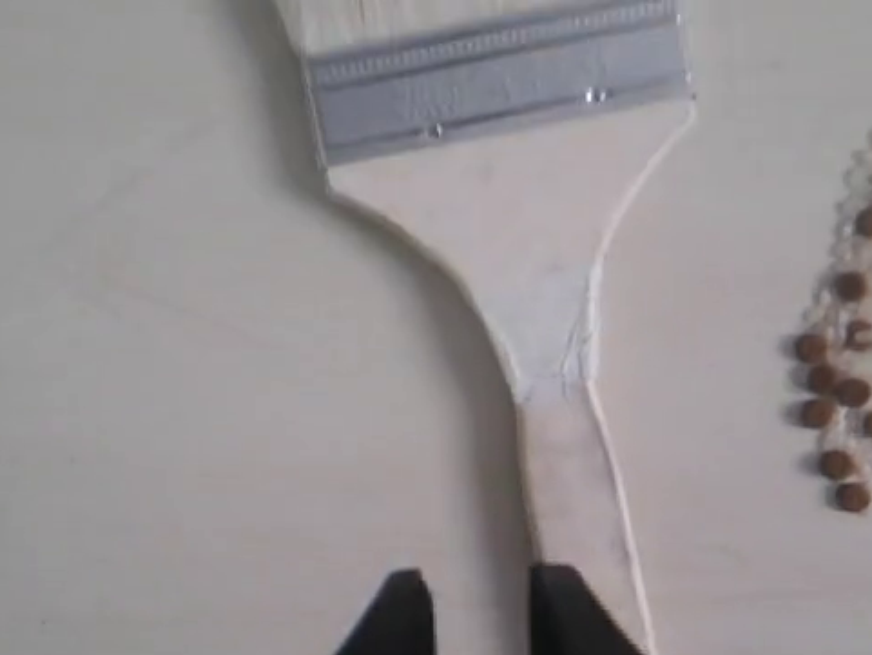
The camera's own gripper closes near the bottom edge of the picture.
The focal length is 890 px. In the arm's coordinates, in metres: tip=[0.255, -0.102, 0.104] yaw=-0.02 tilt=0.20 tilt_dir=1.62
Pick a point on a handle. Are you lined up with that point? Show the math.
Handle: pixel (575, 498)
Where the gripper would land: (482, 446)
Gap right in the picture ≈ 0.023 m
Gap up in the picture ≈ -0.011 m
Picture right, in the arm's axes = (cos(yaw), sin(yaw)) = (cos(-0.02), sin(-0.02)) = (1.000, -0.020)
Picture up, in the arm's axes = (-sin(yaw), cos(yaw)) = (0.020, 1.000)
Move = gap right × picture right + gap up × picture up = 0.023 × (1.000, -0.020) + (-0.011) × (0.020, 1.000) = (0.023, -0.011) m
Target = tip + move = (0.255, -0.102) + (0.023, -0.011) = (0.278, -0.113) m
Length of the move = √(0.023² + (-0.011)²) = 0.025 m
Lined up (within 0.02 m)? 0.025 ≥ 0.02, so no
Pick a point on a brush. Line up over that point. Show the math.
Brush: pixel (495, 127)
Where the gripper would land: (482, 446)
Gap right in the picture ≈ 0.003 m
Gap up in the picture ≈ 0.083 m
Picture right, in the arm's axes = (cos(yaw), sin(yaw)) = (cos(-0.02), sin(-0.02)) = (1.000, -0.020)
Picture up, in the arm's axes = (-sin(yaw), cos(yaw)) = (0.020, 1.000)
Move = gap right × picture right + gap up × picture up = 0.003 × (1.000, -0.020) + 0.083 × (0.020, 1.000) = (0.005, 0.083) m
Target = tip + move = (0.255, -0.102) + (0.005, 0.083) = (0.260, -0.019) m
Length of the move = √(0.005² + 0.083²) = 0.083 m
Already lined up (within 0.02 m)? 0.083 ≥ 0.02, so no
